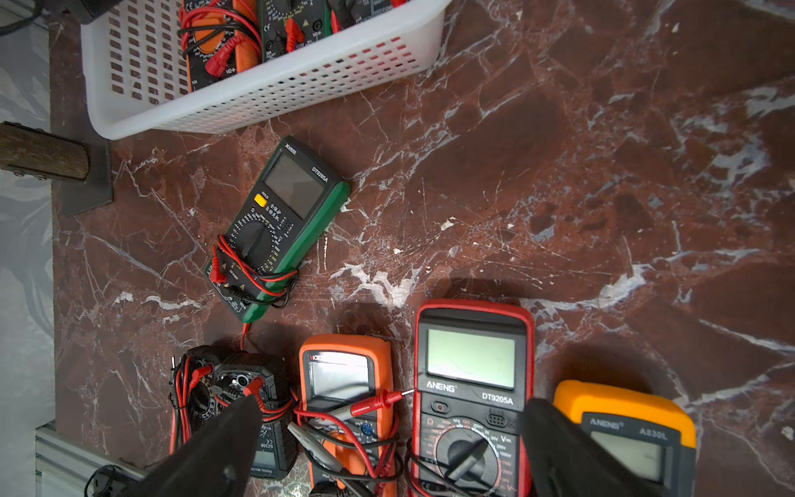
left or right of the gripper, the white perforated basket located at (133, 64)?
Left
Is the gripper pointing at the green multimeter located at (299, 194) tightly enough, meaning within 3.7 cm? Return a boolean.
False
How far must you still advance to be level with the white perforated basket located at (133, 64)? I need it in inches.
Roughly 10.6 in
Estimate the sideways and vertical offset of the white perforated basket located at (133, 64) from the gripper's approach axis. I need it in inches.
Left 10.3 in, then up 4.7 in
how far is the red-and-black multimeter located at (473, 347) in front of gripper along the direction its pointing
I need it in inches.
Roughly 3.7 in
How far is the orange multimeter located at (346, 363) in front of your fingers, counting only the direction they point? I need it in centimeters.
Roughly 10.7 cm
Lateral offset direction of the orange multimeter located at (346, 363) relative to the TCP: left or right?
Left
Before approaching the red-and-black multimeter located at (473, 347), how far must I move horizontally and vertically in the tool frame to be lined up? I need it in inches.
Right 2.4 in, then down 2.5 in
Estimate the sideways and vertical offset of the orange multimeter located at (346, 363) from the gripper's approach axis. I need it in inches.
Left 1.4 in, then down 3.7 in
